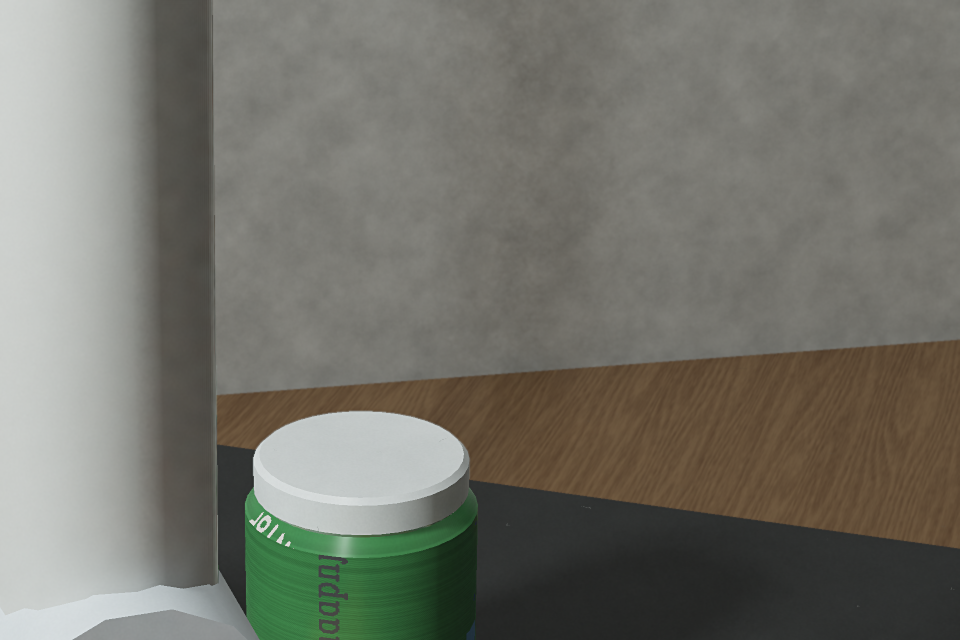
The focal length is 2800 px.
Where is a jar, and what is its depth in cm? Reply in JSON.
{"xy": [361, 531], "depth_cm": 94.5}
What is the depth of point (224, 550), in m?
1.152
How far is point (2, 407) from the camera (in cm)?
69.7
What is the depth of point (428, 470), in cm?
96.3
